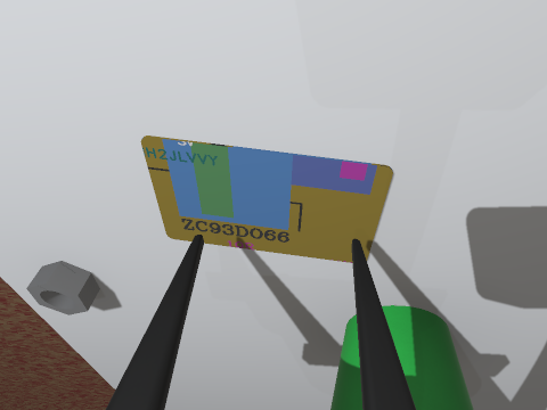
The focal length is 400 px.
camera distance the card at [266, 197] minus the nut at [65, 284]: -5.1 centimeters
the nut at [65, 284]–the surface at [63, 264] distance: 1.0 centimeters
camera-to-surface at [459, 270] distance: 16.1 centimeters
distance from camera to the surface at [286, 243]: 16.5 centimeters
